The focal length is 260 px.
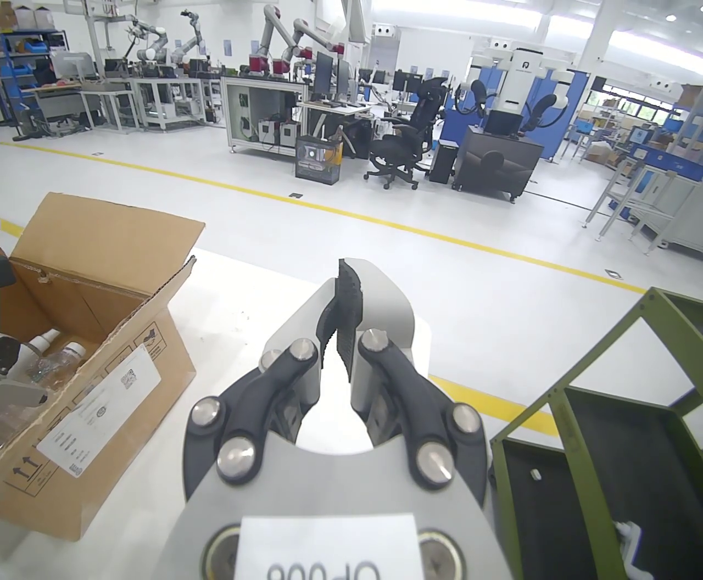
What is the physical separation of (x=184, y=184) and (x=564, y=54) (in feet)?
22.52

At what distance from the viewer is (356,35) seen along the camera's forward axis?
498.3 cm

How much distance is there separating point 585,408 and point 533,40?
22.565 feet

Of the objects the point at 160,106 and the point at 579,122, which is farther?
the point at 579,122

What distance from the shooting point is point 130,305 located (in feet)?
1.15

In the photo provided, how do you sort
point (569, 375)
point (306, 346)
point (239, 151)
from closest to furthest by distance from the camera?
point (306, 346) < point (569, 375) < point (239, 151)

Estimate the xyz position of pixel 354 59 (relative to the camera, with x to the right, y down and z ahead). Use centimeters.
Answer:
(18.0, -324.9, 366.3)

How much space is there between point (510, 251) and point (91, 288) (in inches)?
100.75

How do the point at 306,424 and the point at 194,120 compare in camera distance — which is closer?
the point at 306,424

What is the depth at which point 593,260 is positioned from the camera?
2231 millimetres

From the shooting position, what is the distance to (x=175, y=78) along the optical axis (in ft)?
12.74

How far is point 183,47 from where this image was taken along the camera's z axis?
390.4 centimetres

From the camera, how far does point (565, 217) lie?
2967 mm

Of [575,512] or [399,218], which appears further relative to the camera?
[399,218]

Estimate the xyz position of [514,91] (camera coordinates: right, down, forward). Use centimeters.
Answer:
(197.0, -217.8, 280.0)

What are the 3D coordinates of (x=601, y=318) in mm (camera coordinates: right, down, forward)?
(1705, 237, 1616)

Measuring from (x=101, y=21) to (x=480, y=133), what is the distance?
5.91 metres

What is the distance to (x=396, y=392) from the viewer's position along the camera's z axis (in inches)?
2.85

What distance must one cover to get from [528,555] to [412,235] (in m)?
1.93

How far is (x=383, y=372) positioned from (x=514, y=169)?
148.27 inches

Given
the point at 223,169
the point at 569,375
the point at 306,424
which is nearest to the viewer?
the point at 306,424

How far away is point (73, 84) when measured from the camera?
133.90 inches

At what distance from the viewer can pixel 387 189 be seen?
2971mm
